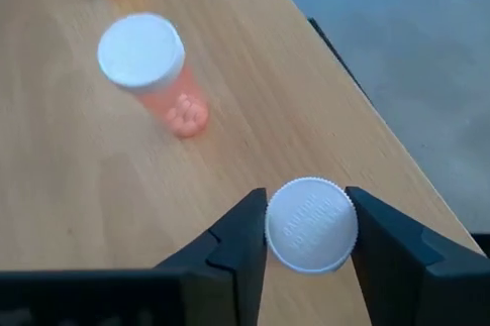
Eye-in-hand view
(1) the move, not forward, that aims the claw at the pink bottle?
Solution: Just 5.4 centimeters left and 4.7 centimeters up.
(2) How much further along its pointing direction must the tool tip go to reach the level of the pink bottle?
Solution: About 1.0 centimeters, forward only.
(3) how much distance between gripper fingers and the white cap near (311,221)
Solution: The fingertips are 2.1 centimeters from the white cap near (311,221).
